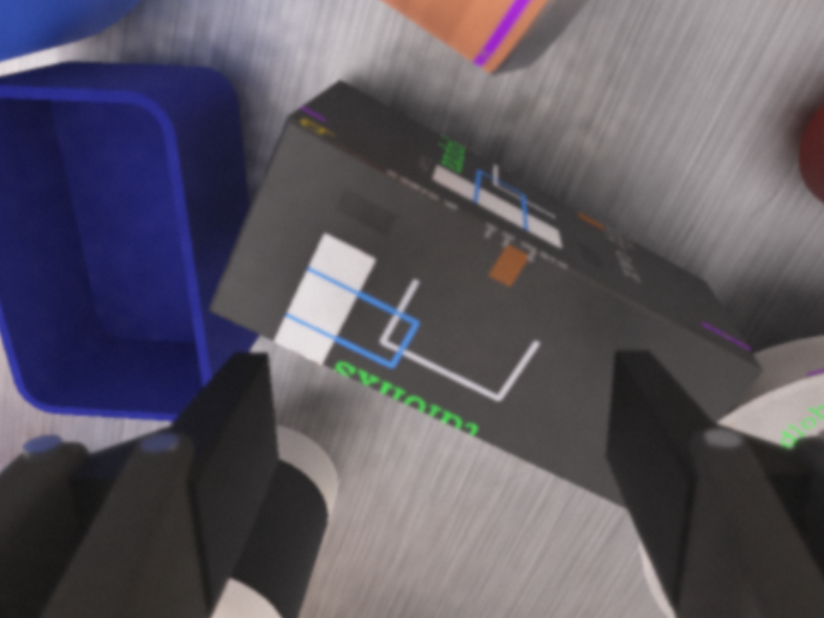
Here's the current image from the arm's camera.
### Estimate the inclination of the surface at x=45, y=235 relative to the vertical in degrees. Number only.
0

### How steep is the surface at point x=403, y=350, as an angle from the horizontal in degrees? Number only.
0

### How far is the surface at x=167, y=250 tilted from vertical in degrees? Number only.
90

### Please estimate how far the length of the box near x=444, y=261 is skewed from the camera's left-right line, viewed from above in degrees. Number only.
26

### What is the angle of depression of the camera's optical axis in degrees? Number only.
64

